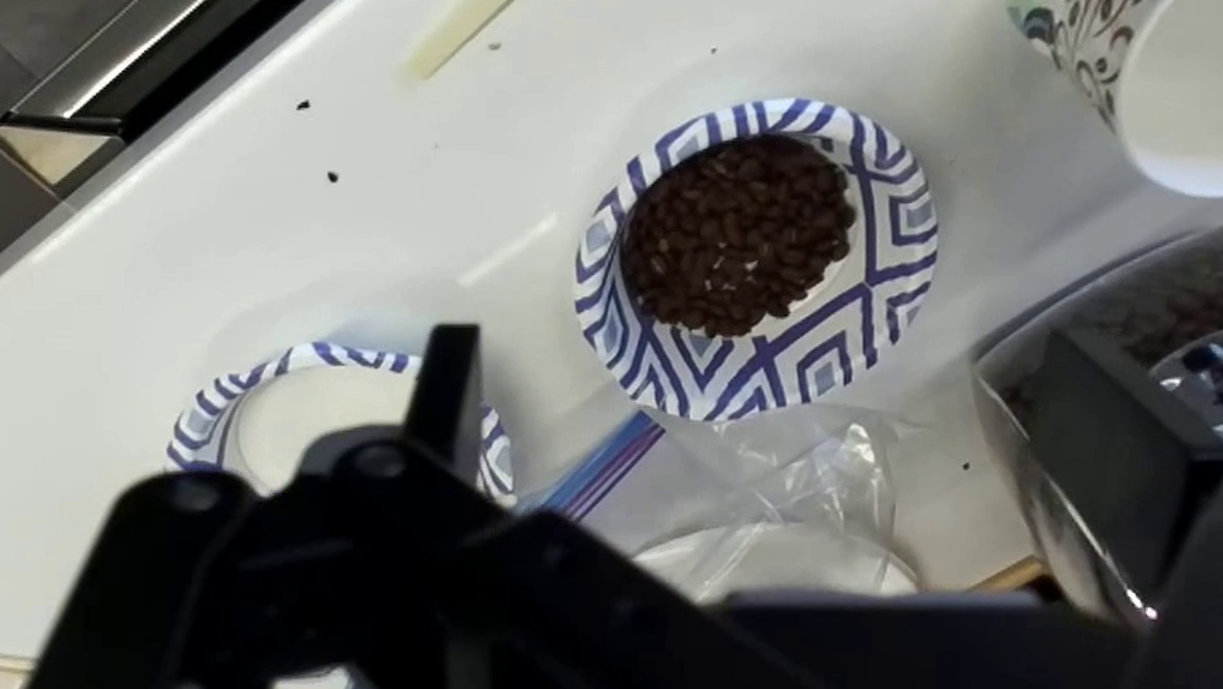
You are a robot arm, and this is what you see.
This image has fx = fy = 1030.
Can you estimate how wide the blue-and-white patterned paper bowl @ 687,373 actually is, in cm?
14.8 centimeters

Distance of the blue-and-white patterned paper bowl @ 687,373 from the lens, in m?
0.455 meters

